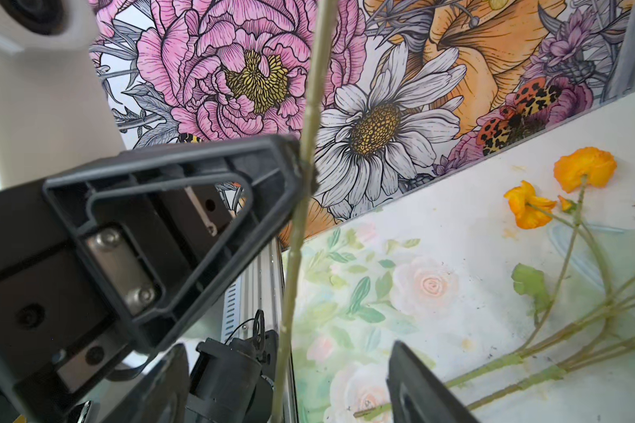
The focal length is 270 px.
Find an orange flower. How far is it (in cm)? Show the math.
Position in the image: (531, 219)
Edges: (516, 223), (536, 196)
Span in pixels = √((536 - 516)² + (223 - 196)²) = 34 px
Real span ≈ 5.0 cm
Depth = focal length × real span / span in pixels = 270 × 5.0 / 34 = 39.7 cm
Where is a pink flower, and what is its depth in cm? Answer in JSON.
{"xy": [227, 48], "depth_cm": 40.7}
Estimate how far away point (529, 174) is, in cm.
44.7
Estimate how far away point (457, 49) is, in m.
0.440
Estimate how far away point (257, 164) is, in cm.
6.9
